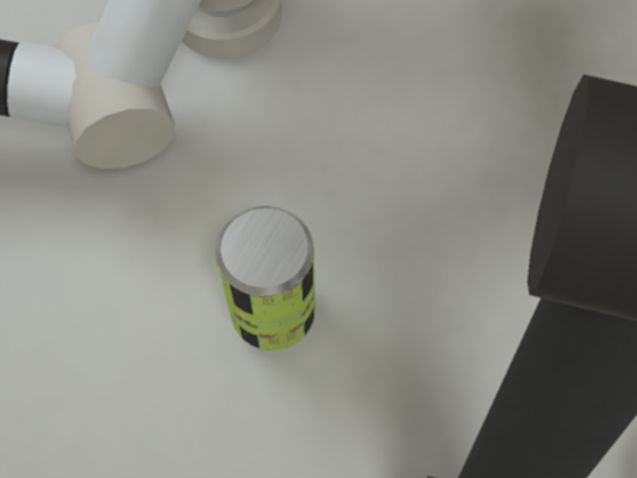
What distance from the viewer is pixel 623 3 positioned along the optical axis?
87.8 cm

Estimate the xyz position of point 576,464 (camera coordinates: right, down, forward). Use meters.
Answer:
(0.106, 0.092, 0.389)

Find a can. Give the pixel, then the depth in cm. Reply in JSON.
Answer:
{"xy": [267, 276], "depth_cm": 63.1}

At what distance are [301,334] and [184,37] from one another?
294 mm

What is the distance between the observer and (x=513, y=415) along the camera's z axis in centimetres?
38.7

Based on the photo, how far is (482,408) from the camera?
2.352ft

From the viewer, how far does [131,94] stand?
0.70 m

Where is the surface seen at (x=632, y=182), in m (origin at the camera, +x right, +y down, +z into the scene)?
(0.084, -0.015, 0.252)

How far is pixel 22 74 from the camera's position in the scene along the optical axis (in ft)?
2.31

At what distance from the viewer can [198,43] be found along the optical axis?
0.84 metres

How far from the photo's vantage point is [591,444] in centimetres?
37.2

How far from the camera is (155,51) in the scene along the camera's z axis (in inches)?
27.22

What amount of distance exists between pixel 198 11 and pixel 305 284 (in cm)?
30.6
